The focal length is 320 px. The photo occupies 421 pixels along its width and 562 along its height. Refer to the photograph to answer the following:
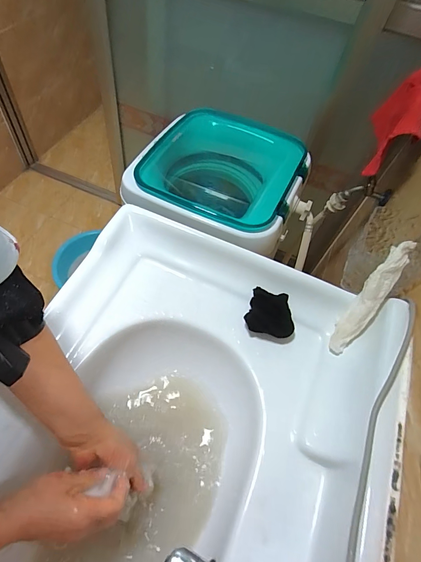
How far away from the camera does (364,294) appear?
19.24 inches

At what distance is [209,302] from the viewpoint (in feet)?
1.75

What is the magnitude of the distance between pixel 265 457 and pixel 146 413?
19.1cm

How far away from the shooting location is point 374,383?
0.48 metres

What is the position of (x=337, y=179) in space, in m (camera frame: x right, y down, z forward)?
(0.440, -0.356, 1.174)

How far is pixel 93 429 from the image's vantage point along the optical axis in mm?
371

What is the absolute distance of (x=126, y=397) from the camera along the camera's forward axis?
51.8 cm

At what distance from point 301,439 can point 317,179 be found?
3.223ft

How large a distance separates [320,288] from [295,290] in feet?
0.13

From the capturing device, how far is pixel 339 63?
103.8cm

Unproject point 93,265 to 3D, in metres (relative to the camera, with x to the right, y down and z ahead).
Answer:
(-0.193, -0.025, 0.516)

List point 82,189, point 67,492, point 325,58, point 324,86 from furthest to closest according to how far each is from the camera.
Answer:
point 82,189 → point 324,86 → point 325,58 → point 67,492

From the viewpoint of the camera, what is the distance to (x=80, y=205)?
1.57m

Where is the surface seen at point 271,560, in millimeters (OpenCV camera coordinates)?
(67, 312, 367)

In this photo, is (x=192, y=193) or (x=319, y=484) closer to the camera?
(x=319, y=484)

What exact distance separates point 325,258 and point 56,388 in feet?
3.48

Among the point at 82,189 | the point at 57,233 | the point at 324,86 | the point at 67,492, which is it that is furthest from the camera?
the point at 82,189

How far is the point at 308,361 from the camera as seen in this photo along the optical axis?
19.99 inches

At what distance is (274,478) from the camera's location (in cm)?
42.7

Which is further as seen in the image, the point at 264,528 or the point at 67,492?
the point at 264,528

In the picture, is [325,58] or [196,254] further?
[325,58]

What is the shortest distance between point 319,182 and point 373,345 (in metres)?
0.85

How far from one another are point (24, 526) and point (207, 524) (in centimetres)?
23.8
